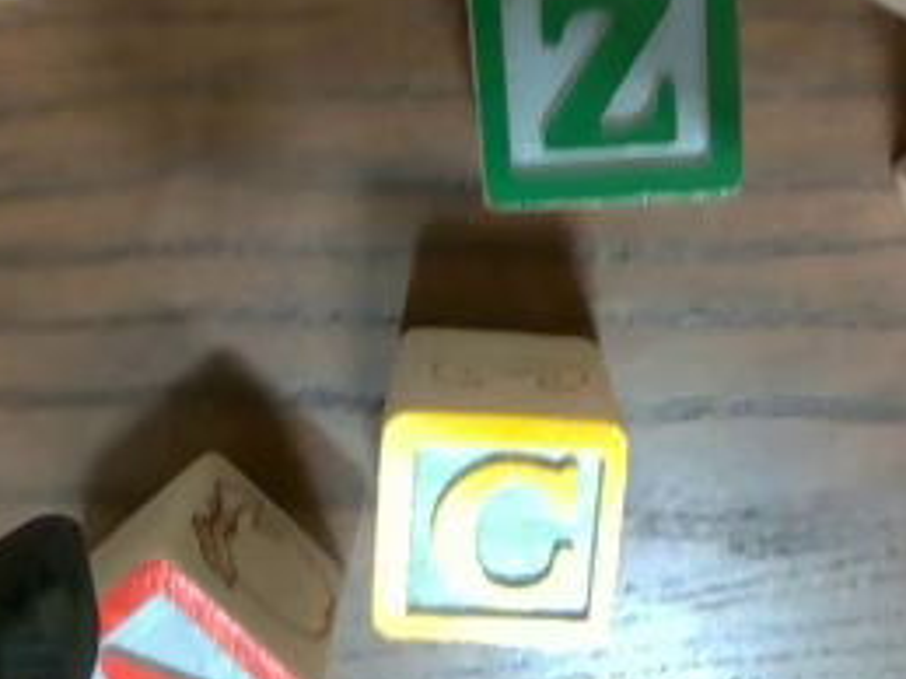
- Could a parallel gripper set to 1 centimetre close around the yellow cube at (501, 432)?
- no
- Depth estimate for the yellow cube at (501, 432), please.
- 134 millimetres
